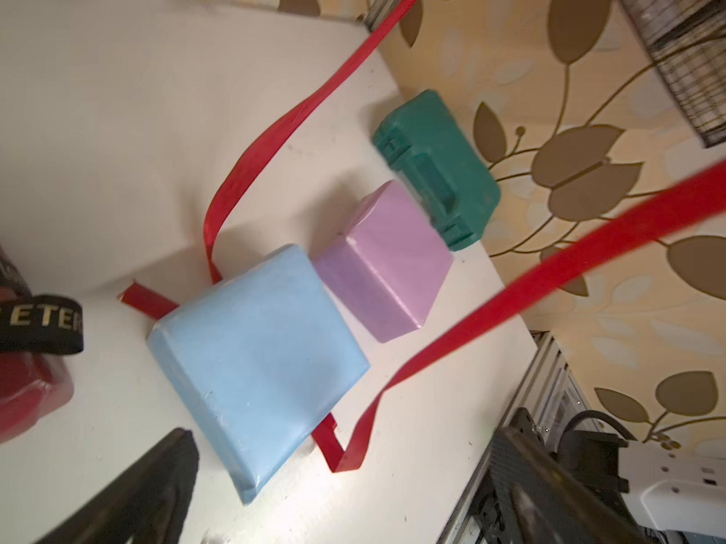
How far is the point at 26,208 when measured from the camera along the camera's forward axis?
227 millimetres

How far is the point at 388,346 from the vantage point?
0.401m

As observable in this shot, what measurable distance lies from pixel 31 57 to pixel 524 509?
45.9cm

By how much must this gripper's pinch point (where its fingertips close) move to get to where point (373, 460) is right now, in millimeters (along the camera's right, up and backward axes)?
(17, -147, -245)

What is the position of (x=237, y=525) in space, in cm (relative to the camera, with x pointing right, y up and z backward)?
(-10.6, -20.0, -24.9)

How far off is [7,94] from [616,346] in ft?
2.983

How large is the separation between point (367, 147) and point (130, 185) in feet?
1.125

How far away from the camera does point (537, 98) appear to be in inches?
21.64

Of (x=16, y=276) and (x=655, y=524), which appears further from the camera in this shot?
(x=655, y=524)

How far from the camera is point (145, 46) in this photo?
0.328 metres

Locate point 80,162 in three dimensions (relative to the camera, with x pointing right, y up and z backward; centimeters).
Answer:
(-25.5, 9.3, -25.9)

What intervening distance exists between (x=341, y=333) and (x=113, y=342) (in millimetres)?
188

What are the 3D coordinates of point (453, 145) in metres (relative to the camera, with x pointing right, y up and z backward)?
(0.163, 0.214, -0.561)

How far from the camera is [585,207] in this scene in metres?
0.563

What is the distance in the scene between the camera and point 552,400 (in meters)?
0.590

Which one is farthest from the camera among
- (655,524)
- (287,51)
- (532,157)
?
(532,157)

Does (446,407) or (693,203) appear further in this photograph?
(446,407)

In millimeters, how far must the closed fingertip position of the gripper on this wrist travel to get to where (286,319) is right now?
164

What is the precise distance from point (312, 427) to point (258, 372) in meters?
0.059

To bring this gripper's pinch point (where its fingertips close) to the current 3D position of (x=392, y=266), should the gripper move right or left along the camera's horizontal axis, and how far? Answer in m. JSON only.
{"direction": "right", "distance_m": 0.037}

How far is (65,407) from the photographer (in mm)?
208

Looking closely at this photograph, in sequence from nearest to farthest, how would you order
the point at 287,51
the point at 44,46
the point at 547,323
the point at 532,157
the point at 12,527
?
1. the point at 12,527
2. the point at 44,46
3. the point at 287,51
4. the point at 532,157
5. the point at 547,323

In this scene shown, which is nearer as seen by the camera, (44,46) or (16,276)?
(16,276)

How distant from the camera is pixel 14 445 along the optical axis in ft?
0.620

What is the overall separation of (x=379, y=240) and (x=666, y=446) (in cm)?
70.7

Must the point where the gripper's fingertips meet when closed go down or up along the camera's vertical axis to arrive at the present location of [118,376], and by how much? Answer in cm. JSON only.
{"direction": "down", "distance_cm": 2.8}

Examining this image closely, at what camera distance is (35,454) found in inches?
7.60
